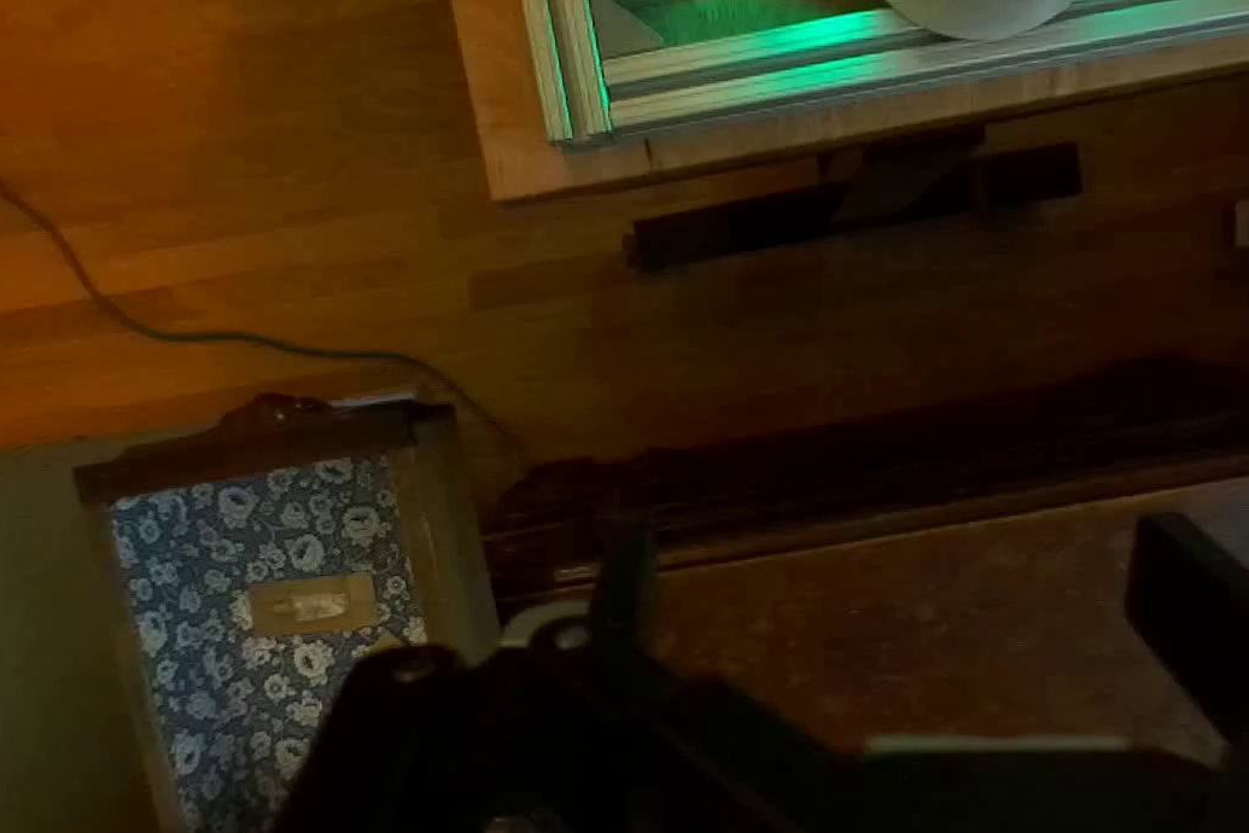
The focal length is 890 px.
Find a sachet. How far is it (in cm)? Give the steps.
Pixel: (311, 604)
Opposite edges: (250, 611), (377, 600)
Apparent size = sqrt((377 - 250)^2 + (611 - 600)^2) = 127 px
Real size: about 7.5 cm
Depth = focal length * real size / apparent size = 890 * 7.5 / 127 = 52.6 cm
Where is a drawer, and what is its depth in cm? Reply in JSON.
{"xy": [444, 537], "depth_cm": 46.1}
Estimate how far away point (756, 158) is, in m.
0.532
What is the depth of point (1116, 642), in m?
0.533
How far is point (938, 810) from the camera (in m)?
0.078
